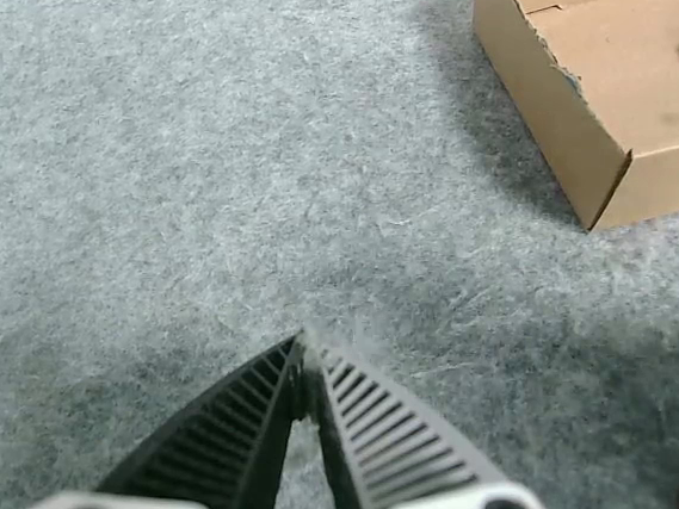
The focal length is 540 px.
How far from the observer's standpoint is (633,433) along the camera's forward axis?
19.0 centimetres

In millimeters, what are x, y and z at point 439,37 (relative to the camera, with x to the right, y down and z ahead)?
(57, -123, 309)

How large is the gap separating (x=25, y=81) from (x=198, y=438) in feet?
1.048

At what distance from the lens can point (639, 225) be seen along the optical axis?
232mm

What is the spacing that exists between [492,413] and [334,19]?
245 mm

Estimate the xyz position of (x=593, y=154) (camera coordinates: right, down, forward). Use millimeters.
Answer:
(100, -40, 215)

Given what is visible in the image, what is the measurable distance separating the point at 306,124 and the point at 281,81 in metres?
0.038

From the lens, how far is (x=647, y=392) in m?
0.197

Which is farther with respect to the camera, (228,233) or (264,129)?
(264,129)

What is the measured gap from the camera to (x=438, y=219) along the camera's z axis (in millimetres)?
244

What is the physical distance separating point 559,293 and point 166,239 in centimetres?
17.5

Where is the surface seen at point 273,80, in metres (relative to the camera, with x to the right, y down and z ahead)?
(-0.037, -0.098, 0.304)

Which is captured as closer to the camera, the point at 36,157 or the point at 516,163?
the point at 516,163

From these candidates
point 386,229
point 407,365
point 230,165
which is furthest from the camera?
point 230,165

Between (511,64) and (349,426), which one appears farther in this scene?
(511,64)

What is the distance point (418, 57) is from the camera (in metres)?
0.302

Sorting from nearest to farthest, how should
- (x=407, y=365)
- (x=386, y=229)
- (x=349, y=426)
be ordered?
(x=349, y=426)
(x=407, y=365)
(x=386, y=229)

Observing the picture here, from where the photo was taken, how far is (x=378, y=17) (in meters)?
0.324

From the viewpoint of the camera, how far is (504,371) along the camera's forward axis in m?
0.205

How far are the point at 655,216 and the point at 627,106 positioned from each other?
0.064 meters

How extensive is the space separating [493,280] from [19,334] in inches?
8.12

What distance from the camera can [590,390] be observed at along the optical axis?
0.652 ft

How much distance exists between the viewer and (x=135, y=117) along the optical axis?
0.301 m
